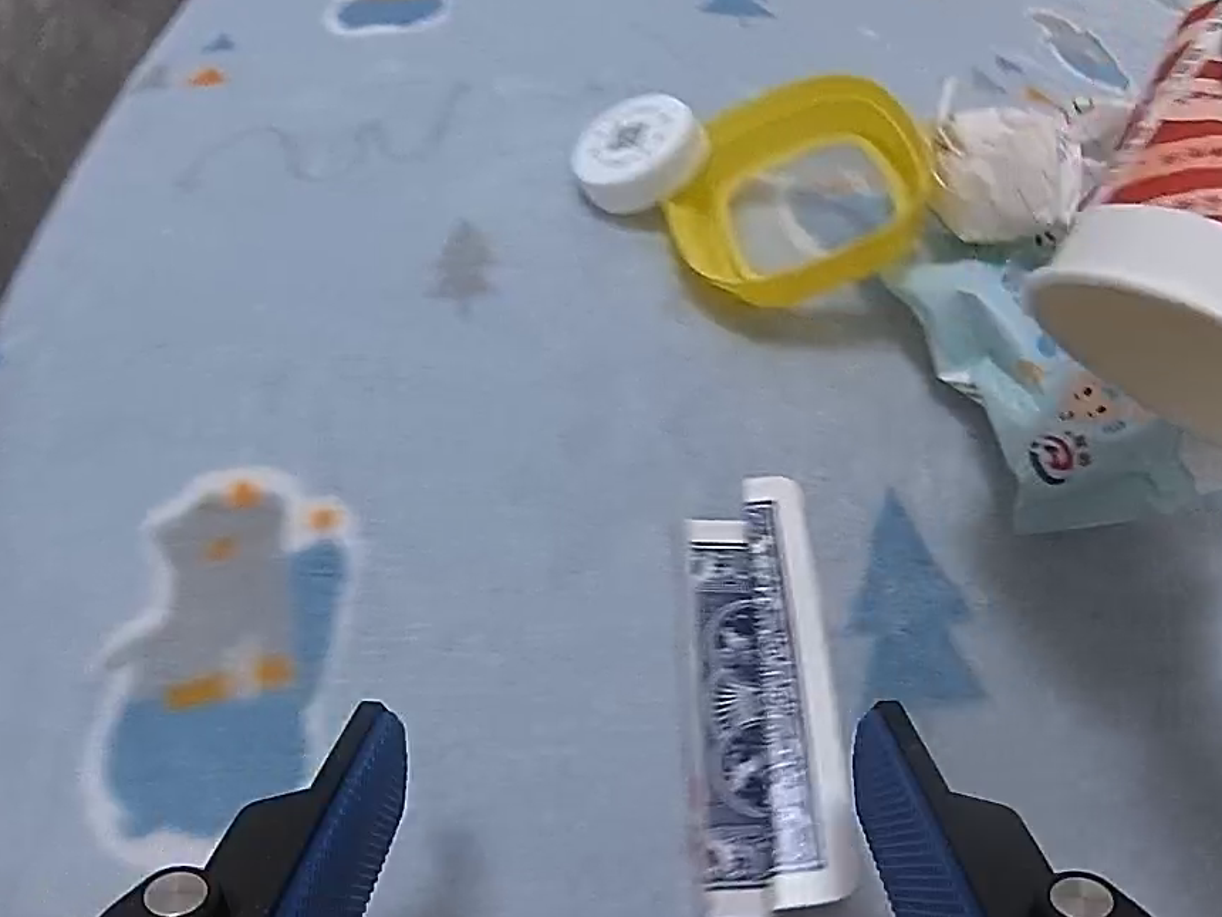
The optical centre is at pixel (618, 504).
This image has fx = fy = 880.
1. Report x, y, z in cm for the crumpled tissue, relative to the camera, with axes x right, y down, z forward.
(9.4, -8.6, 18.9)
